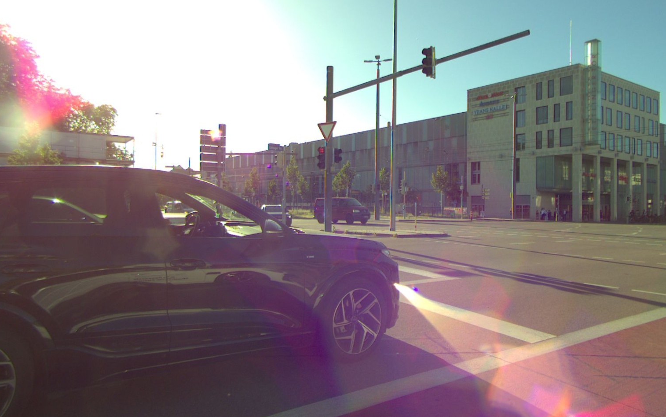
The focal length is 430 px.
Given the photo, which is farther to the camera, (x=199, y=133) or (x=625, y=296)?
(x=199, y=133)

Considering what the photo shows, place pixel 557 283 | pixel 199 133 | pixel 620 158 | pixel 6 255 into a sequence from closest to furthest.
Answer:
pixel 6 255
pixel 557 283
pixel 199 133
pixel 620 158

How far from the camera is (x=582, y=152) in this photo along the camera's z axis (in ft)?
216

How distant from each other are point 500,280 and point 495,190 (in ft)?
220

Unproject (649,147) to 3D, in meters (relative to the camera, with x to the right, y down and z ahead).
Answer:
(52.78, -9.91, 75.71)

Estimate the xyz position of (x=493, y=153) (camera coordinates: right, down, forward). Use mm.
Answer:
(25787, -8559, 71292)

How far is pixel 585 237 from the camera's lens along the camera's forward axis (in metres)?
18.7

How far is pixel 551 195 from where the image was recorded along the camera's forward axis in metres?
70.3

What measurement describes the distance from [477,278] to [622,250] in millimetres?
8119

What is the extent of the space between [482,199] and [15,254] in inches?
2954

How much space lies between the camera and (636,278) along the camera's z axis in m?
8.71

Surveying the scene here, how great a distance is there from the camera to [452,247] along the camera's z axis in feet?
43.0

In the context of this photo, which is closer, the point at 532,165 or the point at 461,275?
the point at 461,275

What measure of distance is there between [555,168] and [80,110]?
2856 inches

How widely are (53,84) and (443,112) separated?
199ft

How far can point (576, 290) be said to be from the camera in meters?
7.40

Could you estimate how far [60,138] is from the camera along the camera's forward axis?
42.0 metres

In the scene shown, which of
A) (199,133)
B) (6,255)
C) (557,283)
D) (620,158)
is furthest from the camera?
(620,158)

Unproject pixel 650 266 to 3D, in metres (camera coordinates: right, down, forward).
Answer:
(7.26, 1.26, 10.43)

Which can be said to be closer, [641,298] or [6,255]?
[6,255]

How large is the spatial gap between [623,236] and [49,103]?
6631 centimetres

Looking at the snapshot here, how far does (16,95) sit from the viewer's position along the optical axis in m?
52.6

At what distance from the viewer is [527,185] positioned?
67.1 metres
